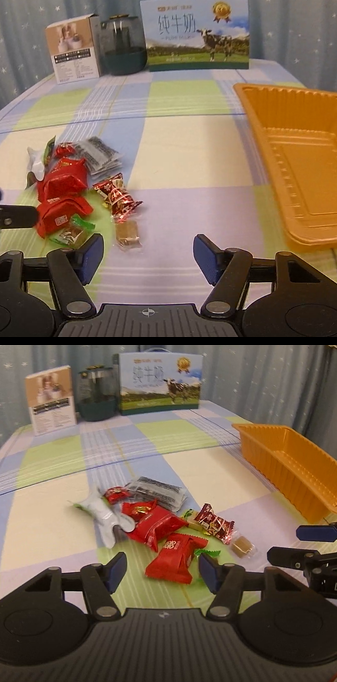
[request] Which is nearest the camera out of the empty orange tray at x=320, y=165 and the milk carton box at x=196, y=37?
[reply] I'd say the empty orange tray.
[request] nearer the camera? the spot at x=282, y=117 or the small white box at x=75, y=51
[reply] The closer one is the spot at x=282, y=117.
[request] In the actual world, the milk carton box at x=196, y=37 is how far from the red-patterned candy at x=118, y=197?
[reply] About 49.9 cm apart.
